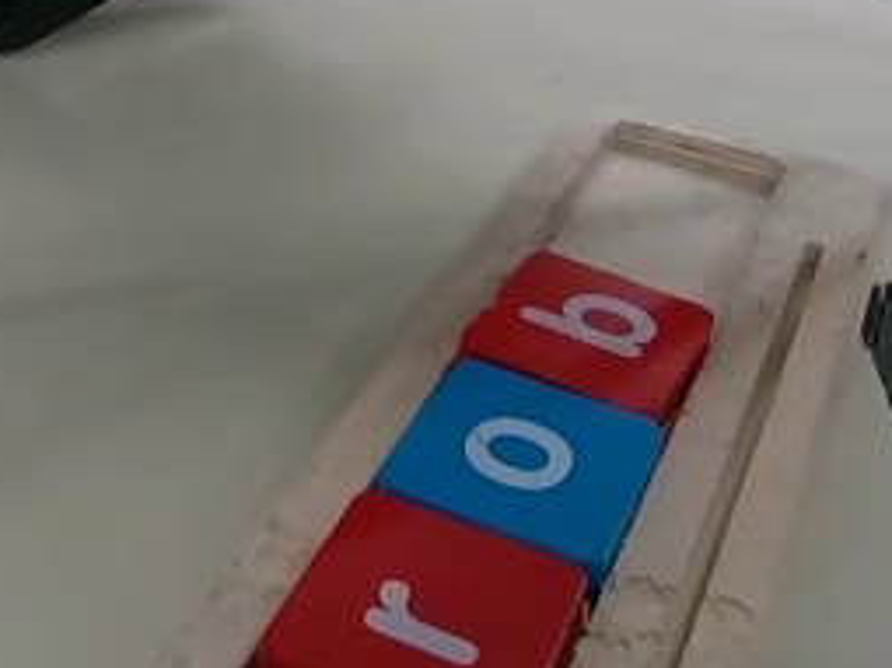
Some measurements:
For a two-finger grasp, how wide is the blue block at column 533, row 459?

3.2 centimetres.

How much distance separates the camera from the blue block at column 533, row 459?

19.1 centimetres.

